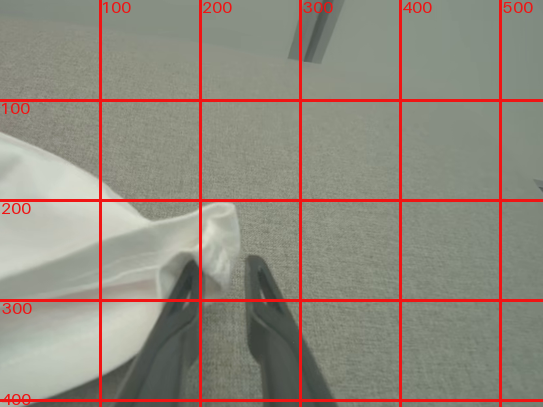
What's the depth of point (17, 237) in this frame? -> 4.3 inches
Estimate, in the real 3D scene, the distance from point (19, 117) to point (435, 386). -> 9.5 inches
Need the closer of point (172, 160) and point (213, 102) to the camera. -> Point (172, 160)
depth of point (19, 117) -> 6.3 inches
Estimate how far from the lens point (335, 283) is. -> 6.0 inches
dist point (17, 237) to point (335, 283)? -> 5.4 inches
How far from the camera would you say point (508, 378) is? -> 5.9 inches
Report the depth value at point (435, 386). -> 5.4 inches
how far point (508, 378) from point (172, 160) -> 7.3 inches
